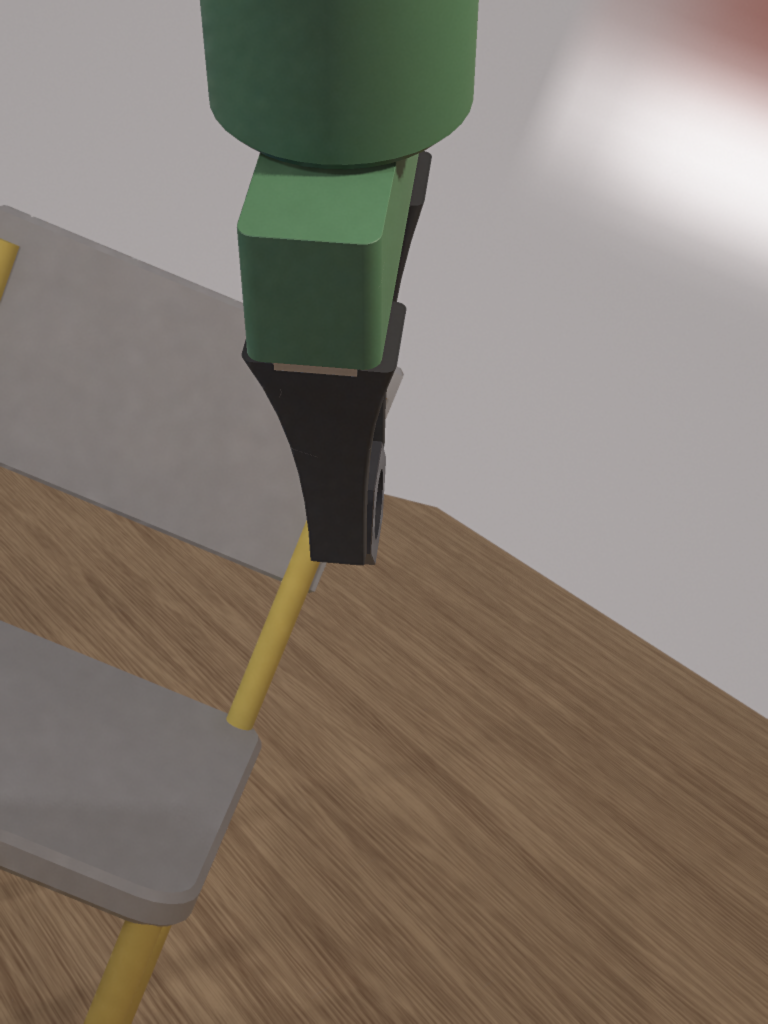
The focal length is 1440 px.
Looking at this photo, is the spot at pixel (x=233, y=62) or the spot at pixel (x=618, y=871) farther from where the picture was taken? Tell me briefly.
My answer is the spot at pixel (x=618, y=871).
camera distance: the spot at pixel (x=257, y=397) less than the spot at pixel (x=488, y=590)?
yes
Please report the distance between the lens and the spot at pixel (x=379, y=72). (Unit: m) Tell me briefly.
0.28m.
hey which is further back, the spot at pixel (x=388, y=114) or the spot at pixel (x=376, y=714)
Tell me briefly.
The spot at pixel (x=376, y=714).
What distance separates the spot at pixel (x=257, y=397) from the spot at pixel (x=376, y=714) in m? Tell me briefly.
That's roughly 1.83m.
